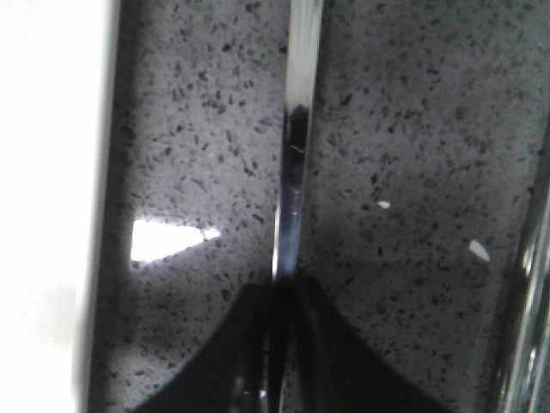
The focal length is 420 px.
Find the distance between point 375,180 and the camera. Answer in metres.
about 0.120 metres
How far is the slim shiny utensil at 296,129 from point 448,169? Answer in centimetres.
about 4.4 centimetres
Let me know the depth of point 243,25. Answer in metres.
about 0.115 metres
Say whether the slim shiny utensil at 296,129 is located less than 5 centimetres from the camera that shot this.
no
